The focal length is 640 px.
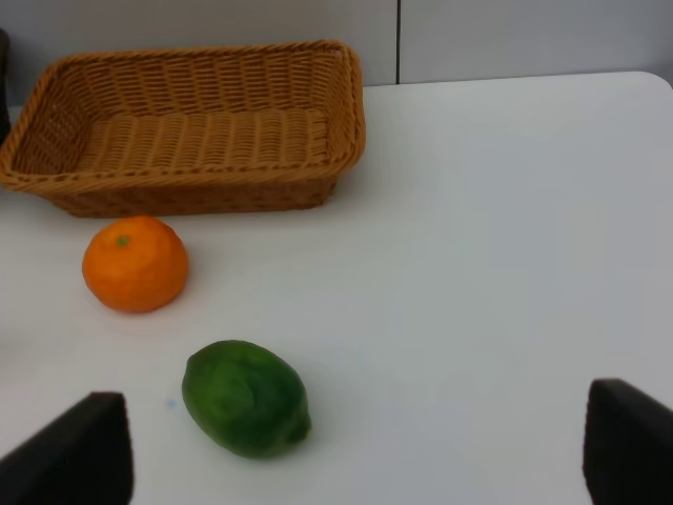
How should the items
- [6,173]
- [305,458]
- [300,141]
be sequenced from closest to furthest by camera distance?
1. [305,458]
2. [6,173]
3. [300,141]

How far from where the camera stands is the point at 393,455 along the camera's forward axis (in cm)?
39.8

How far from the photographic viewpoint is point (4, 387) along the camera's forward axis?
447mm

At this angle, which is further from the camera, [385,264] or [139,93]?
[139,93]

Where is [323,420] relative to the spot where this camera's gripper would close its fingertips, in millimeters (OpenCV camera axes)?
(-13, 78, 296)

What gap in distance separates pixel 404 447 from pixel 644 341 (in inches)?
7.23

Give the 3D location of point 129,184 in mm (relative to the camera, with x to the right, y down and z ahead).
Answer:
(-162, -53, 497)

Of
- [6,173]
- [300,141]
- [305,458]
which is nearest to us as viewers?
[305,458]

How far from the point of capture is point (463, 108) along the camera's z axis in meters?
0.634

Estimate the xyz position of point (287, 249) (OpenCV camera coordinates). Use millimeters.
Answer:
(-42, -3, 520)

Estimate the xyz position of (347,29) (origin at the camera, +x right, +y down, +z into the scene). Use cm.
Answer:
(0.8, -21.8, 62.6)

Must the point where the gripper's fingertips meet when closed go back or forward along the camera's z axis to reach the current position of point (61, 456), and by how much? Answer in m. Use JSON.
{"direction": "back", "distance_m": 0.026}

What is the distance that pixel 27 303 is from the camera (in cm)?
49.7

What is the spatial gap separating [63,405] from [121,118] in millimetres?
317

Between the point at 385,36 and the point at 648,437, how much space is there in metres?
0.585

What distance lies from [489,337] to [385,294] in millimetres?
82

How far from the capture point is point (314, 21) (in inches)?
24.40

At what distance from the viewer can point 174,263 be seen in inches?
18.68

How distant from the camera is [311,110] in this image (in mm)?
638

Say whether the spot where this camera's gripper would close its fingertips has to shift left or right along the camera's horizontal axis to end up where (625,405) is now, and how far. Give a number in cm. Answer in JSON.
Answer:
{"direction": "right", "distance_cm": 4.3}

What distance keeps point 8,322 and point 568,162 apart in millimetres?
478

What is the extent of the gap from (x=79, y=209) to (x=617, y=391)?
20.28 inches

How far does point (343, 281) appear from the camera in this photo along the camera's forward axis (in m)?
0.494

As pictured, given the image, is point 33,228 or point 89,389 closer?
point 89,389

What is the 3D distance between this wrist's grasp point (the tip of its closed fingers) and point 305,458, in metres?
0.296

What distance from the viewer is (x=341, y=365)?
44.3 cm
